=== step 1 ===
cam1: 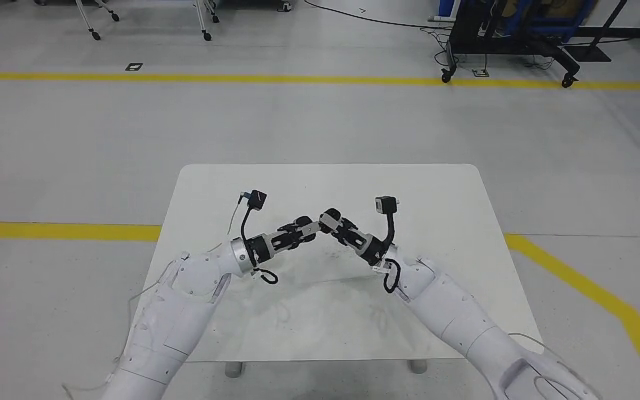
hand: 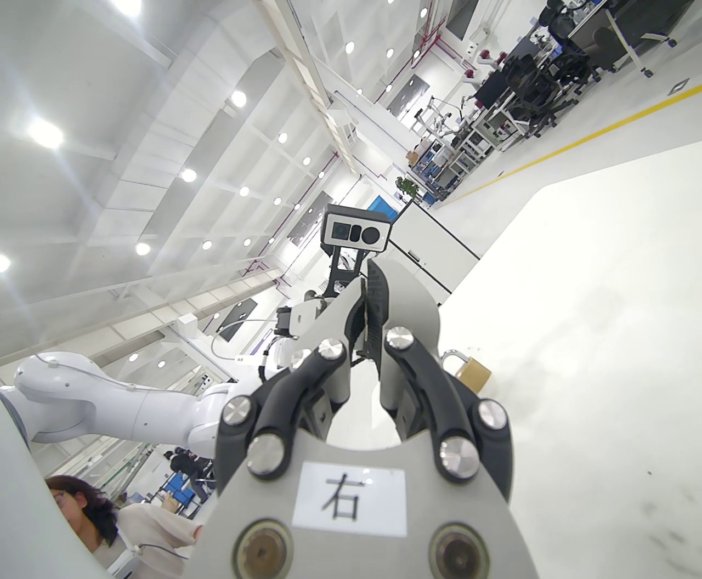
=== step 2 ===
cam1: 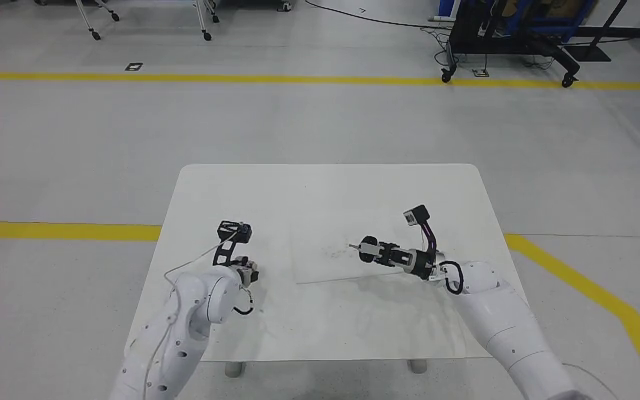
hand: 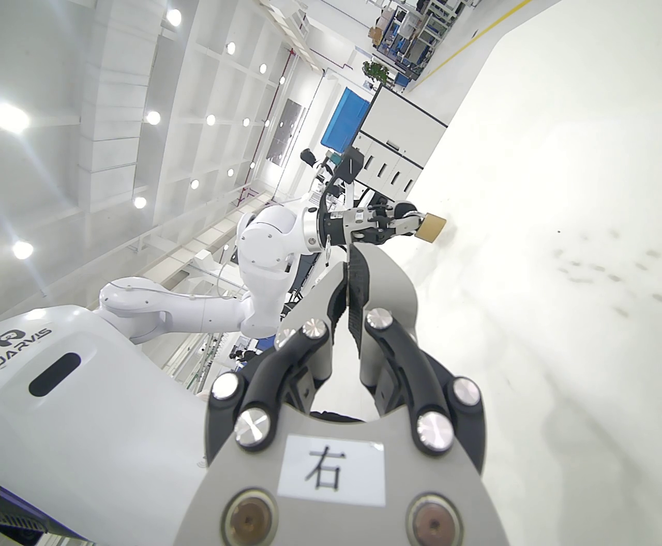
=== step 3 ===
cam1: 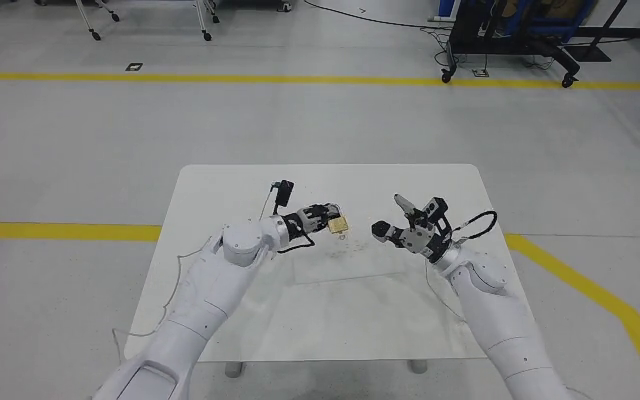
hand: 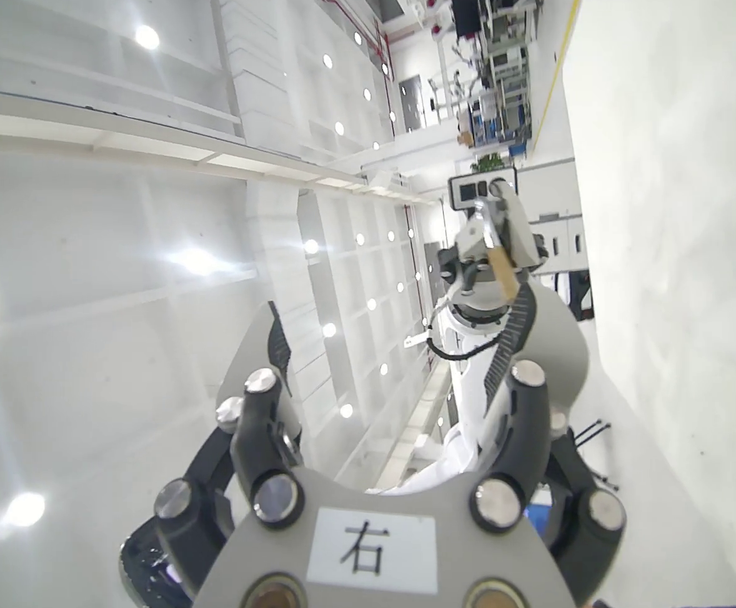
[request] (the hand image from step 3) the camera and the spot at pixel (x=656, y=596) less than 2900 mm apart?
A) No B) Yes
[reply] B
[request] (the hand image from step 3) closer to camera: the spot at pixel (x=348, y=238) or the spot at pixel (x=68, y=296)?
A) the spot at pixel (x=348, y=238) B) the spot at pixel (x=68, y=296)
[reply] B
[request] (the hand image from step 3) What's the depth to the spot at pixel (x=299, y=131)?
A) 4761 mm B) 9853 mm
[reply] A
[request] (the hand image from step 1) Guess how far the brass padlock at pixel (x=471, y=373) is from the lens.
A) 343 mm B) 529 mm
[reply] A
